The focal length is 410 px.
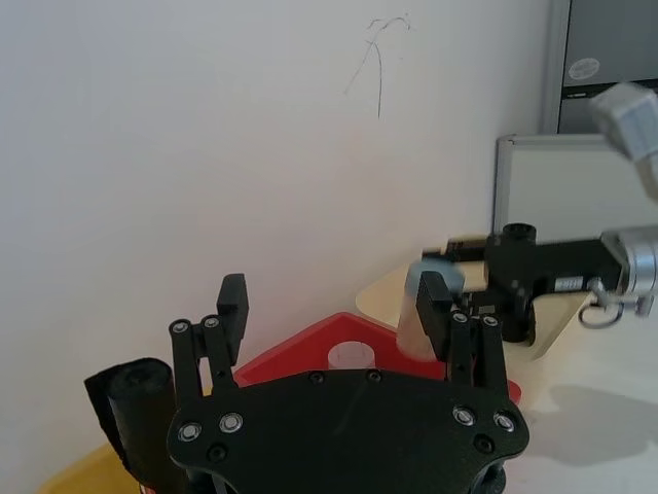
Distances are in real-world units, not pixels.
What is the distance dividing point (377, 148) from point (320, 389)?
56.7 cm

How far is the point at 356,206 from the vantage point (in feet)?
2.109

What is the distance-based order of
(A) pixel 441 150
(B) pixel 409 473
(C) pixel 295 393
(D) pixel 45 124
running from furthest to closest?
(A) pixel 441 150
(D) pixel 45 124
(C) pixel 295 393
(B) pixel 409 473

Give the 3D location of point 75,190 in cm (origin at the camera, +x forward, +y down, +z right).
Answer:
(34.9, -5.0, -22.0)

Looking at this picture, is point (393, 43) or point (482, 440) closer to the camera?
point (482, 440)

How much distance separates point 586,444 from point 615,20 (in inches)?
42.88

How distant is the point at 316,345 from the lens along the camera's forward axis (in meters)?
0.536

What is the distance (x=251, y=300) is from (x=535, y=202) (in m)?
0.736

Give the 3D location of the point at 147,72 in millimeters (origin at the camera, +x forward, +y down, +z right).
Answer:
(373, -164, -168)

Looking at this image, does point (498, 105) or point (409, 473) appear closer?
point (409, 473)

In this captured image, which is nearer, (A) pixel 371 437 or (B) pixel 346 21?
(A) pixel 371 437

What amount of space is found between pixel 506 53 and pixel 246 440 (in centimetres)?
102.6

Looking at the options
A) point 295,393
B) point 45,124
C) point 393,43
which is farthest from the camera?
point 393,43

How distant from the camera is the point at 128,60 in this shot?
1.176 feet

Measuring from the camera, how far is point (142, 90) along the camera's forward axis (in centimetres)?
37.3

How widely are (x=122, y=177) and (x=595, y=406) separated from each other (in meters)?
0.610

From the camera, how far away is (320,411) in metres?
0.116

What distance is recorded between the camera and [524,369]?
57.9 cm

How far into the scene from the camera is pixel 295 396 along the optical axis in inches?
4.73

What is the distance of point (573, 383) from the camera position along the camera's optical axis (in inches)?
21.66

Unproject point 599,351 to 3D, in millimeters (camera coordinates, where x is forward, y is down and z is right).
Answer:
(618, 158, 420)

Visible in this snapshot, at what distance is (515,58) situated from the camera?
0.943 metres
